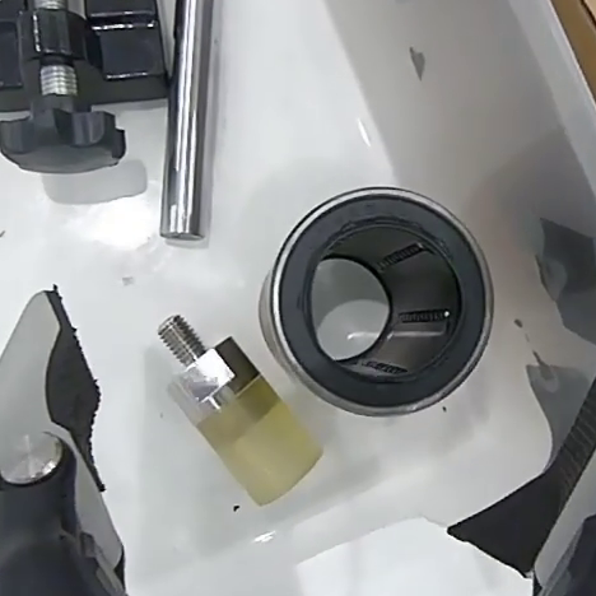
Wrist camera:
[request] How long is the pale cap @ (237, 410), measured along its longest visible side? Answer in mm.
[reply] approx. 60 millimeters
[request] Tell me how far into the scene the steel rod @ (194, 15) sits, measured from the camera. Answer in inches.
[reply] approx. 7.7 inches
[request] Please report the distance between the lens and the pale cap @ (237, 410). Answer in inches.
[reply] approx. 6.8 inches
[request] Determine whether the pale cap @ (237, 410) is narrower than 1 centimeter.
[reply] no
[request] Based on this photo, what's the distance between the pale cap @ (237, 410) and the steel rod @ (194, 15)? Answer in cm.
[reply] approx. 12.4 centimeters
